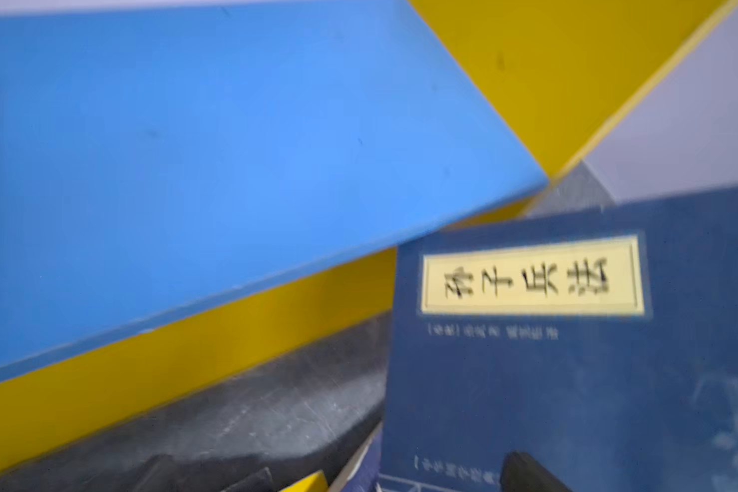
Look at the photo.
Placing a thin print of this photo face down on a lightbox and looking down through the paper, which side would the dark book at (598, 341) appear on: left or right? left
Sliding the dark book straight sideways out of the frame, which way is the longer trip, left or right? left
